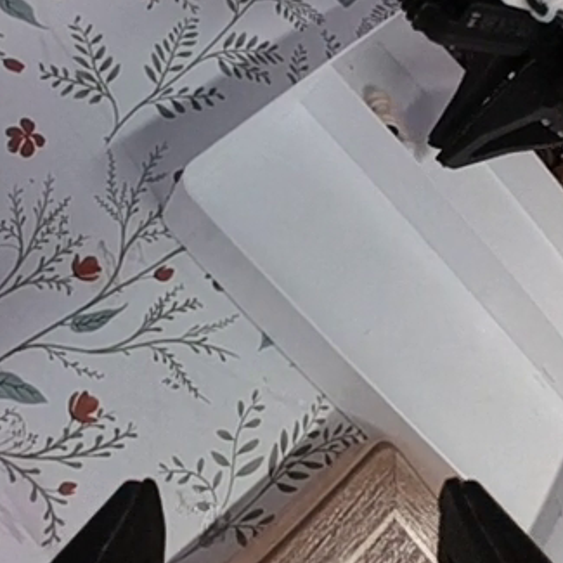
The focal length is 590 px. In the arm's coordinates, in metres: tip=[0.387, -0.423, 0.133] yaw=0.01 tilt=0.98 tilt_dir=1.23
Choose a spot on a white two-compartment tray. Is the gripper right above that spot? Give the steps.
White two-compartment tray: pixel (452, 304)
Spot straight below the gripper: (143, 487)
Gap right in the picture: about 0.147 m
Gap up in the picture: about 0.090 m
Picture right, in the arm's axes = (cos(yaw), sin(yaw)) = (cos(0.01), sin(0.01)) = (1.000, 0.010)
Picture up, in the arm's axes = (-sin(yaw), cos(yaw)) = (-0.010, 1.000)
Move = gap right * picture right + gap up * picture up = 0.147 * (1.000, 0.010) + 0.090 * (-0.010, 1.000) = (0.146, 0.091) m
New position = tip + move = (0.387, -0.423) + (0.146, 0.091) = (0.533, -0.332) m
Length of the move = sqrt(0.146^2 + 0.091^2) = 0.172 m
Lined up (within 0.02 m)? 0.172 >= 0.02, so no
